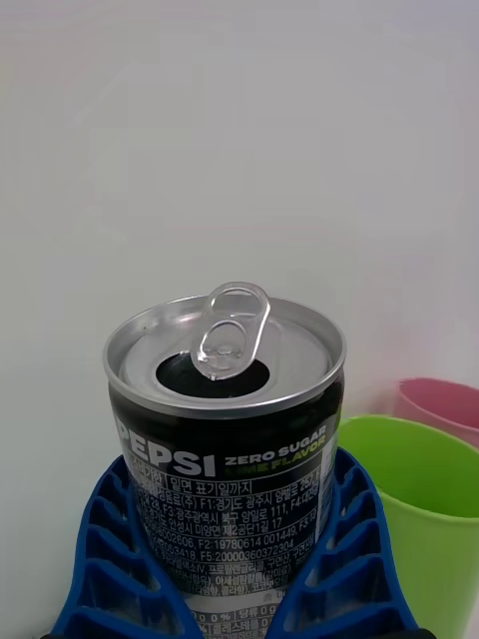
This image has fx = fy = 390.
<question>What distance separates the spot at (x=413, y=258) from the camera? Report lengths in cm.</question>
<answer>53.2</answer>
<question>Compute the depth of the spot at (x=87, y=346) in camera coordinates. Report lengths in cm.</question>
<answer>33.5</answer>
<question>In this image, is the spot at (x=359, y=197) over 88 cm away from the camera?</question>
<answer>no</answer>
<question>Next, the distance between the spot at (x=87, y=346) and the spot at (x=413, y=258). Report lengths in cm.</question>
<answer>43.2</answer>
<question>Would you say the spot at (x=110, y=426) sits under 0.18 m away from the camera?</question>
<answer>no</answer>
